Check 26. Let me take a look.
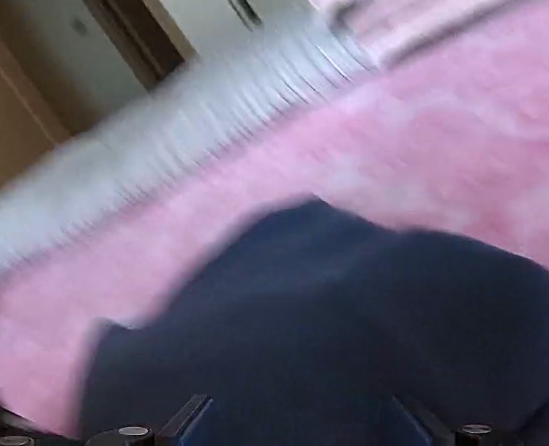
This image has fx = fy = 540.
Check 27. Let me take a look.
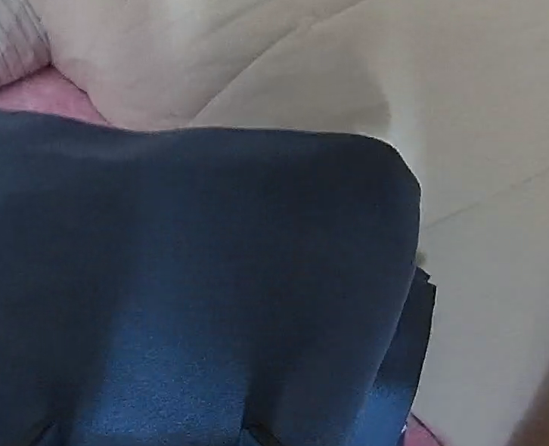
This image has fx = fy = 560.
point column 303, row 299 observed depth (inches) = 7
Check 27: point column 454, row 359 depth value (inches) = 13
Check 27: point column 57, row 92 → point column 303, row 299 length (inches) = 26
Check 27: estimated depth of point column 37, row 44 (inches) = 29
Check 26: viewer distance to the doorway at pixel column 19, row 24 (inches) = 111
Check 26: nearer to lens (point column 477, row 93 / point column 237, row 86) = point column 477, row 93
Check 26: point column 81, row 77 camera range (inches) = 119
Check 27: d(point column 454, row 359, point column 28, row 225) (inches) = 10
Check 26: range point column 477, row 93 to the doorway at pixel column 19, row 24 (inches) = 122
